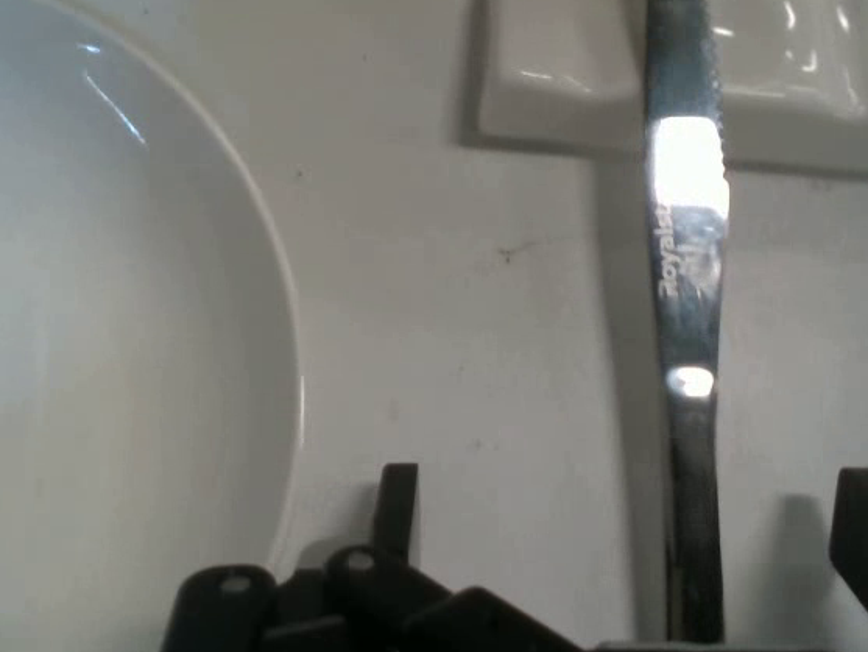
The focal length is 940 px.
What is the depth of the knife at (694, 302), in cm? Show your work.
Actual span ≈ 1.3 cm
Endpoints: (655, 304), (721, 302)
Span in pixels = √((721 - 655)² + (304 - 302)²) = 66 px
Distance = focal length × actual span / span in pixels = 940 × 1.3 / 66 = 18.5 cm
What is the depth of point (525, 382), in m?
0.203
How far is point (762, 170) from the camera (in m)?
0.222
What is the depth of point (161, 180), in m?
0.191
